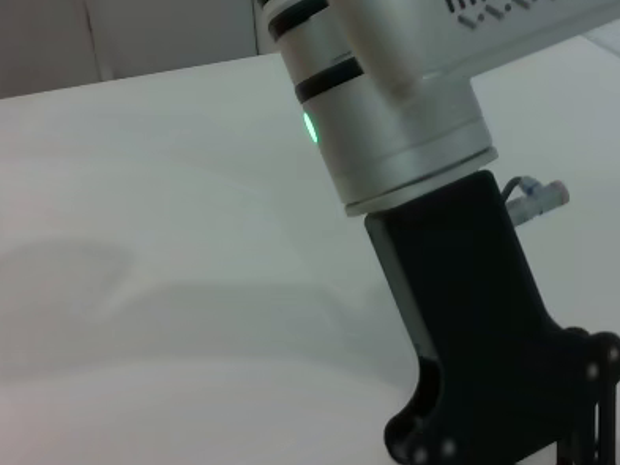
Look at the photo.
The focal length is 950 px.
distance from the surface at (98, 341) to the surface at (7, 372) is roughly 4.4 centimetres
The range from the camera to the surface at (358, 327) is 49.4 centimetres.
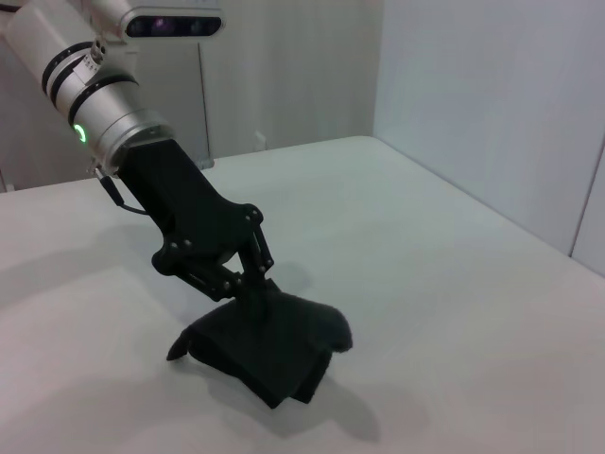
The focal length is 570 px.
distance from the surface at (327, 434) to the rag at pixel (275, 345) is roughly 7.1 centimetres
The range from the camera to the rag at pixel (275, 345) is 39.6 centimetres.
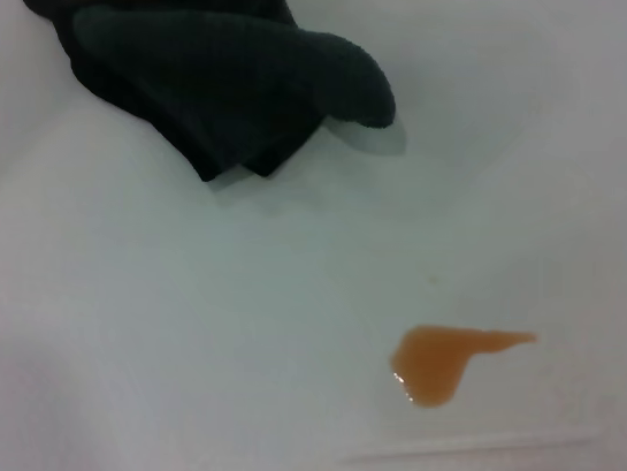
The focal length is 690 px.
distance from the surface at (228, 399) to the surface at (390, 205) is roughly 9.2 centimetres
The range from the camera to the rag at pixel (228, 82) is 26.0 centimetres.
